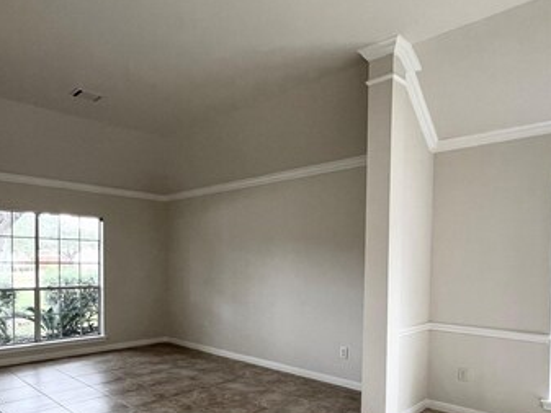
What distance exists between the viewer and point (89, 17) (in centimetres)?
322

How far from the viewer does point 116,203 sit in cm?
658

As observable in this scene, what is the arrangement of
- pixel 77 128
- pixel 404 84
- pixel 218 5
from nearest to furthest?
pixel 218 5 → pixel 404 84 → pixel 77 128

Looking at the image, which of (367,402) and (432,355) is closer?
(367,402)

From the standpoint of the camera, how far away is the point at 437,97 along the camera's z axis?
3904mm

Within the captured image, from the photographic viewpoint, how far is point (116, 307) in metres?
6.35

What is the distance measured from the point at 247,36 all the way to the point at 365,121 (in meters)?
1.54

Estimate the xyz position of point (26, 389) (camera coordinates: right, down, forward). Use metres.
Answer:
(-2.77, 2.05, 4.15)

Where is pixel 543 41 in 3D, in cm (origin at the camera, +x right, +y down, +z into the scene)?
(188, -111, 326)

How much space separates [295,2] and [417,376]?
10.8ft

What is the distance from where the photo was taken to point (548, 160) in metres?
3.66

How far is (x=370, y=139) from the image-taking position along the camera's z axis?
11.9 ft

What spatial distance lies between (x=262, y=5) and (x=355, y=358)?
3.55 metres

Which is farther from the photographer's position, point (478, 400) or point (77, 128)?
point (77, 128)

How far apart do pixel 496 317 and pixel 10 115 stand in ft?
18.3

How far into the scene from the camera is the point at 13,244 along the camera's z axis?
5.54 meters

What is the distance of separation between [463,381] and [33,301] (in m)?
5.57

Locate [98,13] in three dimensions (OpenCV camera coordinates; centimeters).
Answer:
(-128, -133, 318)

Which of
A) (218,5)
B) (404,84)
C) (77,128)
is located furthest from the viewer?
(77,128)

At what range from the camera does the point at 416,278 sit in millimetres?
3826

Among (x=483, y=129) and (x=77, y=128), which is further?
(x=77, y=128)

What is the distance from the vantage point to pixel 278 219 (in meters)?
5.53

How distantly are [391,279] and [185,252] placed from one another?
4.20m
